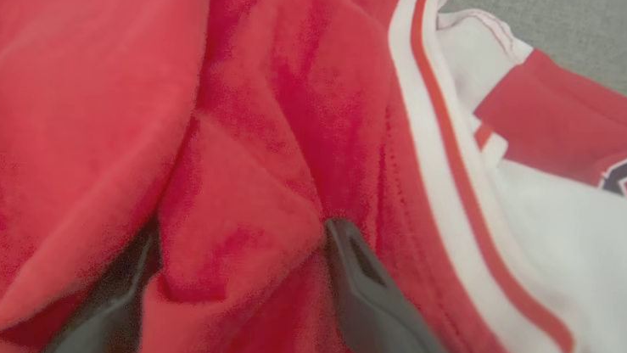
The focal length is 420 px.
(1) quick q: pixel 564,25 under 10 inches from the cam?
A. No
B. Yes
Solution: B
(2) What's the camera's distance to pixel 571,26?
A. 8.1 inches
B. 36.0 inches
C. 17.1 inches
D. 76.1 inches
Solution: A
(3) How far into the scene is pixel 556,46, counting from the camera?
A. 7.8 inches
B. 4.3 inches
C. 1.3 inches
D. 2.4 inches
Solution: A
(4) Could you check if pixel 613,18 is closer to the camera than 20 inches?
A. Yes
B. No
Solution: A
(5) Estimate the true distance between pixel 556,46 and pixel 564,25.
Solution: 0.6 inches
